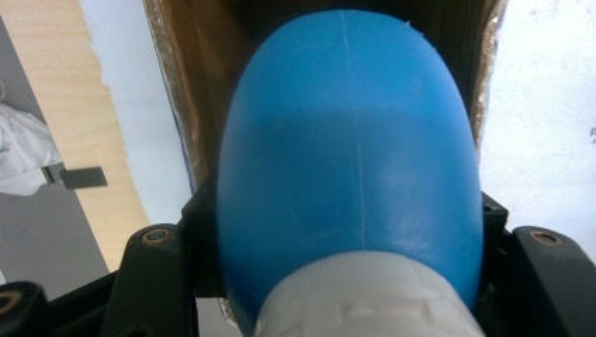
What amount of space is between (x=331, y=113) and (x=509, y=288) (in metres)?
0.056

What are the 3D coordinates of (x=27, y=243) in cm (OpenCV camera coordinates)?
(-96.5, 26.7, 107.9)

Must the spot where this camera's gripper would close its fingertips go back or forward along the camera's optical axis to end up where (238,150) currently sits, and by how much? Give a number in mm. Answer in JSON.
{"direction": "back", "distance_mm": 42}

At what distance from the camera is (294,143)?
65 mm

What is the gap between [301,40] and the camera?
0.073 metres

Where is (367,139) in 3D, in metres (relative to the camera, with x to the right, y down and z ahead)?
(0.014, -0.006, 0.064)

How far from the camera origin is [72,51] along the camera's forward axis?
0.254 m

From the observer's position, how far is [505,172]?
277 millimetres

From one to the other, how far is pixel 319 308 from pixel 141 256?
0.041 metres

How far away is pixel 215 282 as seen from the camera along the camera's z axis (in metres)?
0.082

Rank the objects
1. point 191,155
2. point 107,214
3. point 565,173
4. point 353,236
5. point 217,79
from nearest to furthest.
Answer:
point 353,236 < point 191,155 < point 217,79 < point 565,173 < point 107,214

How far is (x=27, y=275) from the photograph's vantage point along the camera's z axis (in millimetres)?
1139

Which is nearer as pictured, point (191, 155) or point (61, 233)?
point (191, 155)

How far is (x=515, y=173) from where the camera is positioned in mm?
277

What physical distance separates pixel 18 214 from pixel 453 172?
4.530 ft

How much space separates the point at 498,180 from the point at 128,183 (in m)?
0.354

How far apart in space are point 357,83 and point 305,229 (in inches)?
1.31

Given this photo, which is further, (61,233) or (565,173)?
(61,233)

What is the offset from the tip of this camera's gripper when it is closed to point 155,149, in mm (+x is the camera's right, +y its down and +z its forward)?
(-139, -25, 161)

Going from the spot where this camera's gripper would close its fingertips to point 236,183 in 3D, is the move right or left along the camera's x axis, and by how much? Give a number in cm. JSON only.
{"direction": "left", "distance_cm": 2.4}

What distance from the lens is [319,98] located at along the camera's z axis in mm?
66

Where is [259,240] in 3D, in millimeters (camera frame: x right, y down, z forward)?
(-8, 15, 65)

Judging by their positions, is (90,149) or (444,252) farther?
(90,149)

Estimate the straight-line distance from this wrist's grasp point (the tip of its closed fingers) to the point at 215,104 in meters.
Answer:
0.053

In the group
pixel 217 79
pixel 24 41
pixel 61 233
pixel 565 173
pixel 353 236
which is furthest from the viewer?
pixel 61 233

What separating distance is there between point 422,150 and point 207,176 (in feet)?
0.204

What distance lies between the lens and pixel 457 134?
6.8 cm
